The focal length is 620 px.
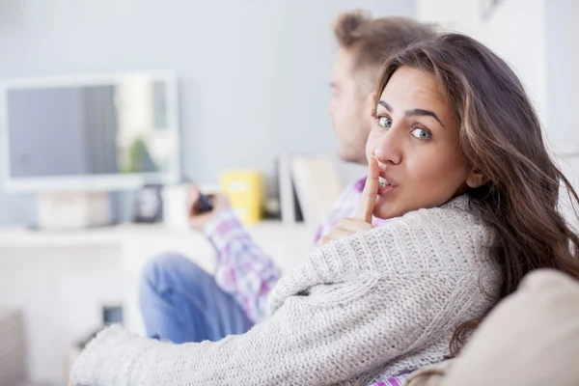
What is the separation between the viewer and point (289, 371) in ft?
2.30

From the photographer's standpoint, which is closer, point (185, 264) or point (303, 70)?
point (185, 264)

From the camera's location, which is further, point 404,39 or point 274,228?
point 274,228

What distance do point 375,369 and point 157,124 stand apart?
6.41 ft

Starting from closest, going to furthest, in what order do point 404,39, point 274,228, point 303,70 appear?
point 404,39
point 274,228
point 303,70

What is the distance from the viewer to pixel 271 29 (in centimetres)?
256

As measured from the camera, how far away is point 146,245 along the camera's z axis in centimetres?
220

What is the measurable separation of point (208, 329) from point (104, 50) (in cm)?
166

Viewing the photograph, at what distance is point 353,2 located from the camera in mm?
2504

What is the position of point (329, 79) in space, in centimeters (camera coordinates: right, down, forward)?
(16, -46, 254)

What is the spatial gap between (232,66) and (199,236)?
799 mm

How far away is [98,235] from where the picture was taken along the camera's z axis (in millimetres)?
2258

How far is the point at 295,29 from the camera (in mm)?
2549

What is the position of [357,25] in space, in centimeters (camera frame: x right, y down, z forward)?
(15, -38, 141)

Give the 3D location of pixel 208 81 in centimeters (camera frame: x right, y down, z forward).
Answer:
(-33, -46, 259)

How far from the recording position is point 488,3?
5.69 ft

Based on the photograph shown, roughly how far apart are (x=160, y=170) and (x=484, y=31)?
1.35m

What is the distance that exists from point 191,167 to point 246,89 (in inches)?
15.6

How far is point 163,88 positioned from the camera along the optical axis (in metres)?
2.51

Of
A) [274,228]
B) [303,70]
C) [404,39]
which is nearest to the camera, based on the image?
[404,39]

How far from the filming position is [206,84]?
259 cm

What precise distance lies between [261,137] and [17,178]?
1001mm

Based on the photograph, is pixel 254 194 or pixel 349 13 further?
pixel 254 194
